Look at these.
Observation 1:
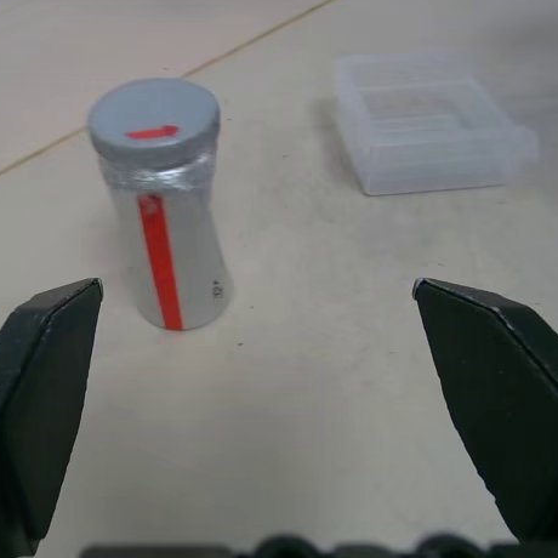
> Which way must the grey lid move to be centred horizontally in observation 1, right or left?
right
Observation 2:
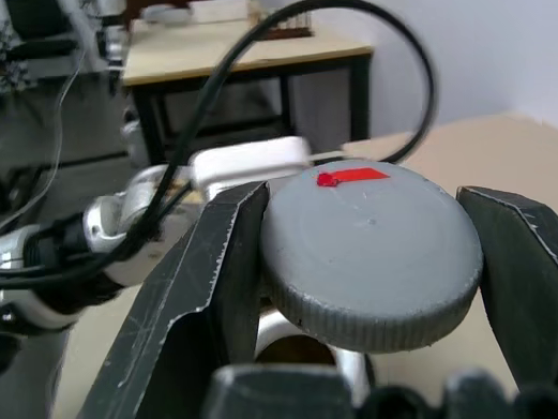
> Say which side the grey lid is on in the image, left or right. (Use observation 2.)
right
